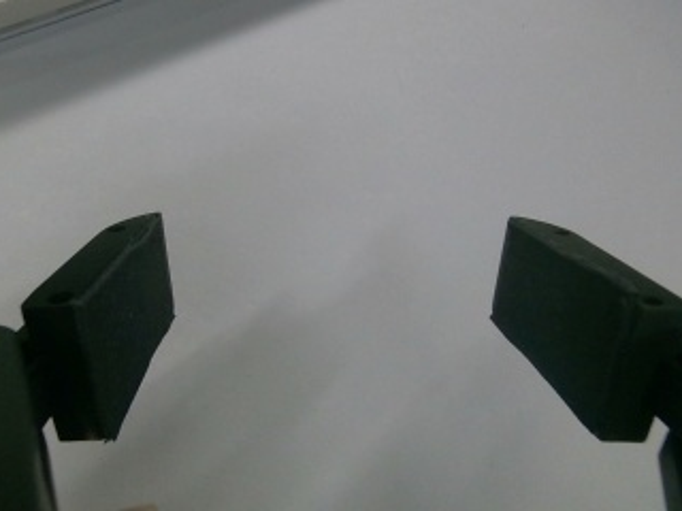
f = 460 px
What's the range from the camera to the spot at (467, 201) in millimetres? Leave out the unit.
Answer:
172
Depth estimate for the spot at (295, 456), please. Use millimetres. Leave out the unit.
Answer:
121
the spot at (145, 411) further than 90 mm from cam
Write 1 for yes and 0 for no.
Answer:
1
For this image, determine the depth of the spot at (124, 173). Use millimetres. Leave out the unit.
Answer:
154
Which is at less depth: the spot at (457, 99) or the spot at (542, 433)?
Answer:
spot at (542, 433)
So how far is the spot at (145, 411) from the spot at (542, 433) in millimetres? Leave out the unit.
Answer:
111
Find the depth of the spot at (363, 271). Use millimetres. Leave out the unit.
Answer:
151
